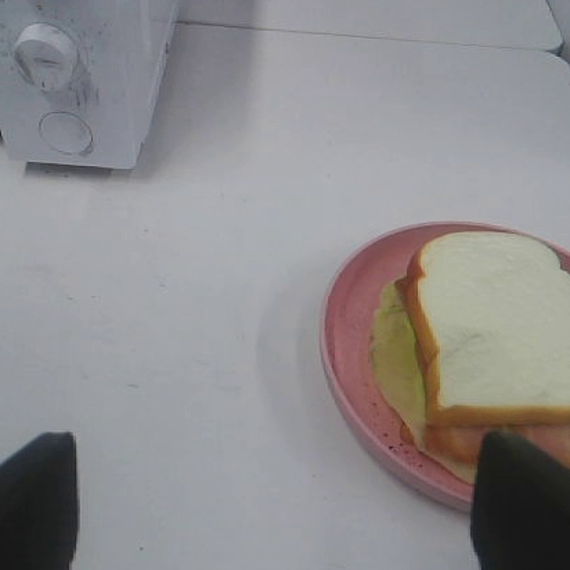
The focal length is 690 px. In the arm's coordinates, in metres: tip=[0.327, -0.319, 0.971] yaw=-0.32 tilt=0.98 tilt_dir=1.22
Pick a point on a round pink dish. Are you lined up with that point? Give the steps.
Round pink dish: at (341, 352)
Where the gripper would land, going straight down: below the picture
Gap right in the picture ≈ 0.058 m
Gap up in the picture ≈ 0.177 m
Picture right, in the arm's axes = (cos(yaw), sin(yaw)) = (cos(-0.32), sin(-0.32)) = (0.949, -0.315)
Picture up, in the arm's axes = (-sin(yaw), cos(yaw)) = (0.315, 0.949)
Move = gap right * picture right + gap up * picture up = 0.058 * (0.949, -0.315) + 0.177 * (0.315, 0.949) = (0.111, 0.150) m
New position = tip + move = (0.327, -0.319) + (0.111, 0.150) = (0.438, -0.169) m
Length of the move = sqrt(0.111^2 + 0.150^2) = 0.187 m
Lined up (within 0.02 m)? 0.187 >= 0.02, so no
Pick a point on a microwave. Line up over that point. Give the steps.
Microwave: at (58, 67)
Where the gripper would land, going straight down: below the picture
Gap right in the picture ≈ -0.123 m
Gap up in the picture ≈ 0.327 m
Picture right, in the arm's axes = (cos(yaw), sin(yaw)) = (cos(-0.32), sin(-0.32)) = (0.949, -0.315)
Picture up, in the arm's axes = (-sin(yaw), cos(yaw)) = (0.315, 0.949)
Move = gap right * picture right + gap up * picture up = -0.123 * (0.949, -0.315) + 0.327 * (0.315, 0.949) = (-0.014, 0.349) m
New position = tip + move = (0.327, -0.319) + (-0.014, 0.349) = (0.313, 0.030) m
Length of the move = sqrt((-0.014)^2 + 0.349^2) = 0.349 m
Lined up already (within 0.02 m)? 0.349 >= 0.02, so no
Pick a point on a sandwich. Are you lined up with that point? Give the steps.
Sandwich: at (513, 343)
Where the gripper would land, going straight down: below the picture
Gap right in the picture ≈ 0.150 m
Gap up in the picture ≈ 0.162 m
Picture right, in the arm's axes = (cos(yaw), sin(yaw)) = (cos(-0.32), sin(-0.32)) = (0.949, -0.315)
Picture up, in the arm's axes = (-sin(yaw), cos(yaw)) = (0.315, 0.949)
Move = gap right * picture right + gap up * picture up = 0.150 * (0.949, -0.315) + 0.162 * (0.315, 0.949) = (0.193, 0.106) m
New position = tip + move = (0.327, -0.319) + (0.193, 0.106) = (0.520, -0.213) m
Length of the move = sqrt(0.193^2 + 0.106^2) = 0.220 m
Lined up (within 0.02 m)? 0.220 >= 0.02, so no
